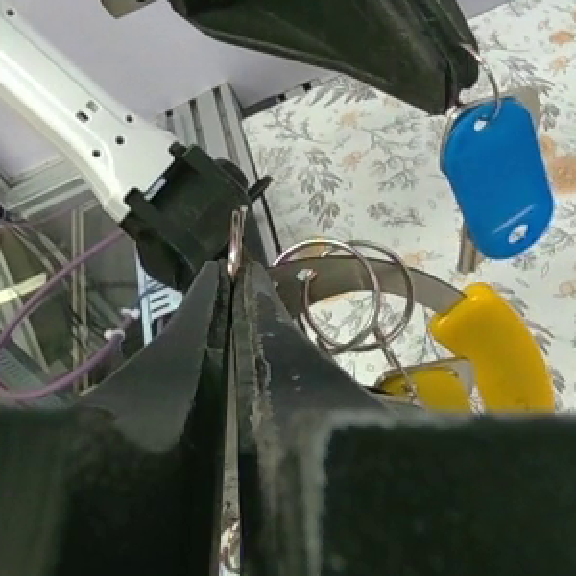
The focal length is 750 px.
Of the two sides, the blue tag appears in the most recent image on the right.
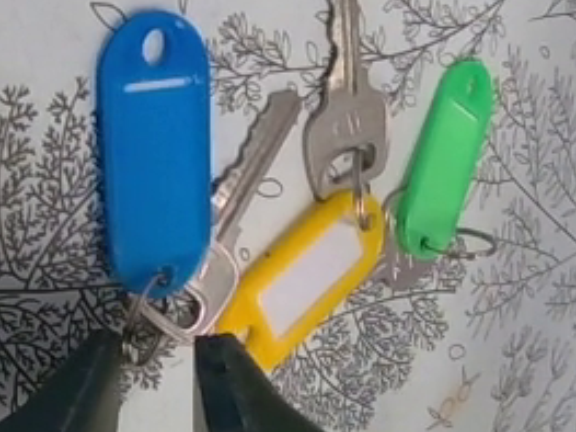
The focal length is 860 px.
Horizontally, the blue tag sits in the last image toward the left.
